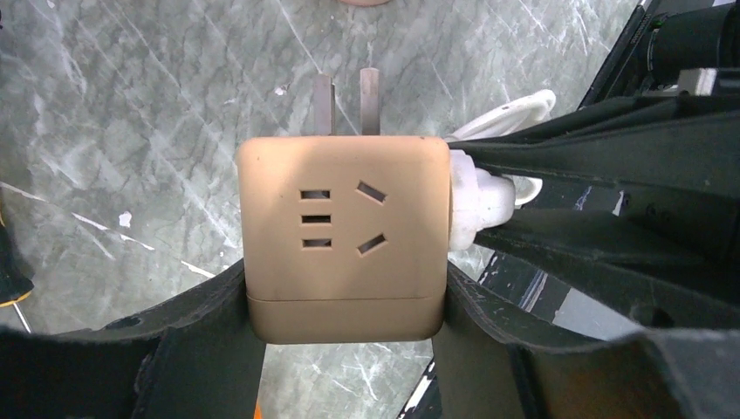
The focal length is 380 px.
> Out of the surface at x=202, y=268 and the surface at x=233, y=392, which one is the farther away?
surface at x=202, y=268
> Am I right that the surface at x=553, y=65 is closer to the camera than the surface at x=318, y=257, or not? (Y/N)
N.
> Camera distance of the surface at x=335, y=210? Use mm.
98
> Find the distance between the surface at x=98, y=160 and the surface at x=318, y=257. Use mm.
161
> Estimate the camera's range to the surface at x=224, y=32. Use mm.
205
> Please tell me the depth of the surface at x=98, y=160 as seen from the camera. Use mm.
192
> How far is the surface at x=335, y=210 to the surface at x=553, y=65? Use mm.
302
